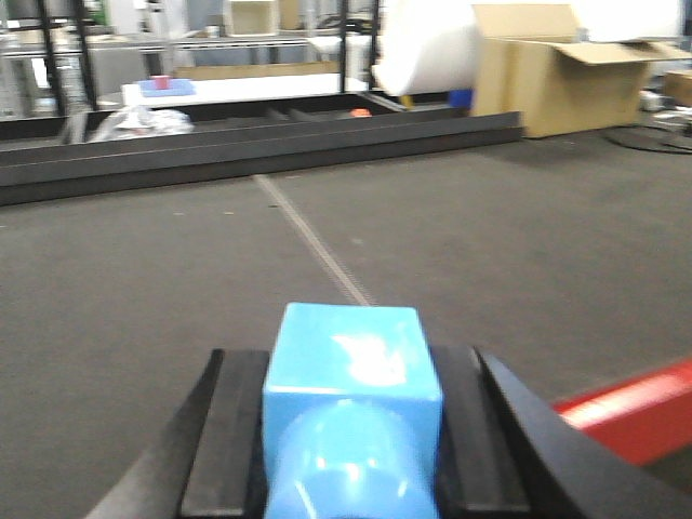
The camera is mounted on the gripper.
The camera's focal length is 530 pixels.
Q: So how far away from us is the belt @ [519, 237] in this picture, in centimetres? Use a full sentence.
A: The z-distance from the camera to the belt @ [519, 237] is 98.4 centimetres.
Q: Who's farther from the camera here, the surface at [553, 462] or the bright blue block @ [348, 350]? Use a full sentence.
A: Out of the surface at [553, 462] and the bright blue block @ [348, 350], the one further from the camera is the bright blue block @ [348, 350].
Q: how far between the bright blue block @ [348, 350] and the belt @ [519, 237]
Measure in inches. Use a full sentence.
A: The segment joining the bright blue block @ [348, 350] and the belt @ [519, 237] has a length of 36.9 inches.
